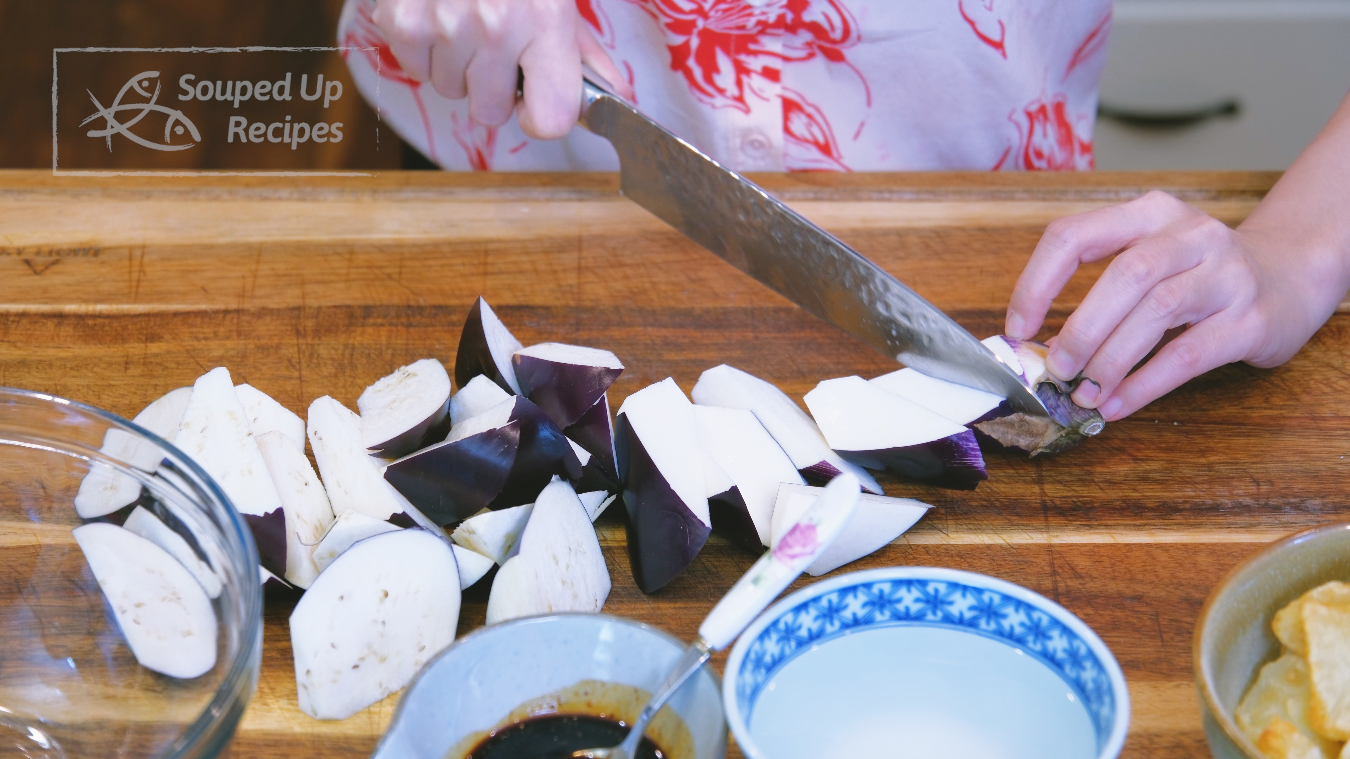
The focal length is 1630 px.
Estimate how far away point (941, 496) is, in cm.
53.0
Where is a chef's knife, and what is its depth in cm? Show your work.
Position in the image: (791, 250)
Edges: (585, 116), (1046, 412)
Span in pixels = √((1046 − 585)² + (412 − 116)²) = 548 px
True span ≈ 19.3 cm
Depth = focal length × true span ÷ span in pixels = 1630 × 19.3 ÷ 548 = 57.4 cm
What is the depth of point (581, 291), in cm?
61.1
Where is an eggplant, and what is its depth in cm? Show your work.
Position in the image: (660, 484)
Edges: (658, 384), (663, 584)
Span in pixels = √((663 − 658)² + (584 − 384)²) = 200 px
True span ≈ 6.1 cm
Depth = focal length × true span ÷ span in pixels = 1630 × 6.1 ÷ 200 = 49.7 cm
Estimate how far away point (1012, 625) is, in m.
0.41
